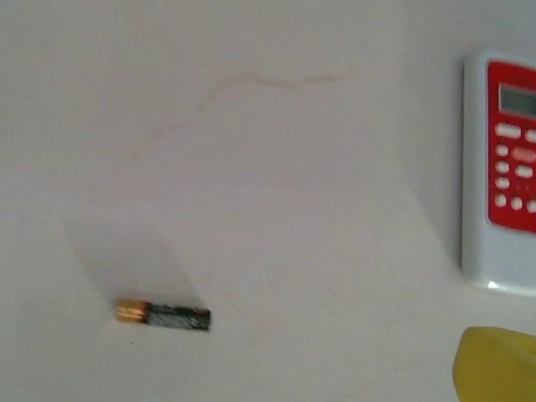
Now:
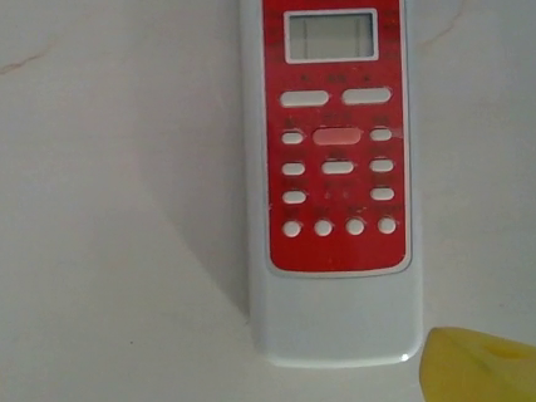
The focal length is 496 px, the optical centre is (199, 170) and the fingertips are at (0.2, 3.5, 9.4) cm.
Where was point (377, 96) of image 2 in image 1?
out of view
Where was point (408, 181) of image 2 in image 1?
out of view
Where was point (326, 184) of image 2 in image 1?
[518, 180]
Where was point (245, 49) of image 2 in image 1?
[470, 99]
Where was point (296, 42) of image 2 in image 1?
[504, 100]
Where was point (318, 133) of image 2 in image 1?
[515, 151]
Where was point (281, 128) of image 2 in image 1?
[496, 144]
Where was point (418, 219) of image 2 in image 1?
out of view
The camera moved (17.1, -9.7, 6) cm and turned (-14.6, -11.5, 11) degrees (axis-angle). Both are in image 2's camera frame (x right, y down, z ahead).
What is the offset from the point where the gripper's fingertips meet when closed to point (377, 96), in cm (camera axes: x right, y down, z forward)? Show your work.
Match in image 1: out of view, so can't triangulate
Depth by eye: about 15.0 cm
Right of the camera = (x - centre x) * depth / focal length = (377 - 199) * 15.0 / 496 = 5.4 cm
Down from the camera = (y - centre y) * depth / focal length = (96 - 170) * 15.0 / 496 = -2.2 cm
From the fingertips = (right, down, depth) - fingertips = (5.4, -2.2, 15.0) - (0.2, 3.5, 9.4) = (5.2, -5.7, 5.6) cm
Is that point where the fingertips would close? no
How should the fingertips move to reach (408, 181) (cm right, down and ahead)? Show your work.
Match in image 1: out of view, so can't triangulate
Depth by eye: about 15.1 cm
Right of the camera = (x - centre x) * depth / focal length = (408 - 199) * 15.1 / 496 = 6.4 cm
Down from the camera = (y - centre y) * depth / focal length = (181 - 170) * 15.1 / 496 = 0.3 cm
From the fingertips = (right, down, depth) - fingertips = (6.4, 0.3, 15.1) - (0.2, 3.5, 9.4) = (6.2, -3.2, 5.7) cm
Is that point where the fingertips would close? no
